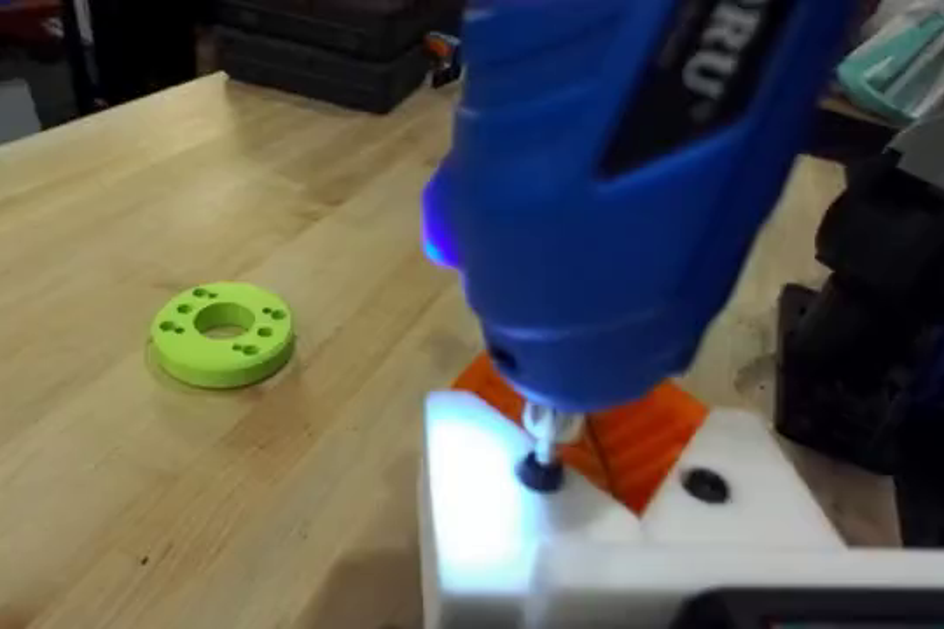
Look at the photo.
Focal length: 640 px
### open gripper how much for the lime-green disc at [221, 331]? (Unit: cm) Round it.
Probably around 9 cm.

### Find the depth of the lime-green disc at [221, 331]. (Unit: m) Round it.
0.43 m, roughly.

